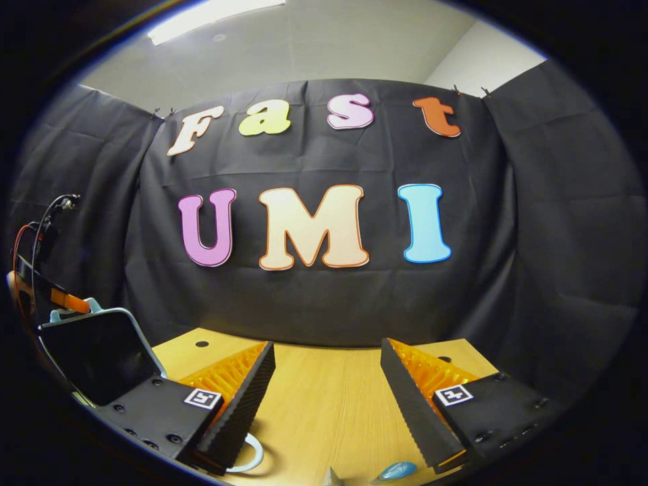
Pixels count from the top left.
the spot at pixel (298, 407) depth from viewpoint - 38 cm
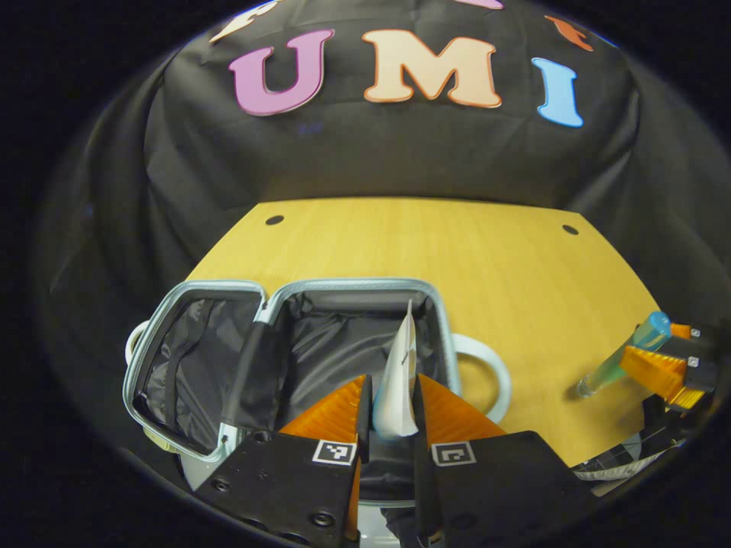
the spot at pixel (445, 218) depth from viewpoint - 57 cm
